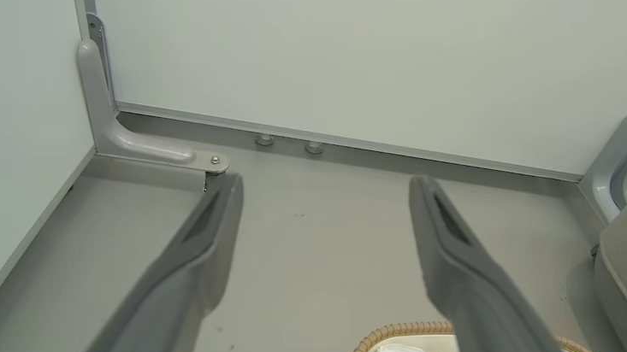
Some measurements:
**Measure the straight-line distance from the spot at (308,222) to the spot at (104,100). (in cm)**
About 35.3 cm apart.

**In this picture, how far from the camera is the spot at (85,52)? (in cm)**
52.8 cm from the camera.

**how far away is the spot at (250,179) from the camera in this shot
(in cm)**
Looks like 74.4 cm.

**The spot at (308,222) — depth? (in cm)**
Roughly 69.4 cm from the viewpoint.

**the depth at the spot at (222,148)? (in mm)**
Around 793 mm.

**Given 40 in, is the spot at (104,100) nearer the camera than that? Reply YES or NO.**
YES

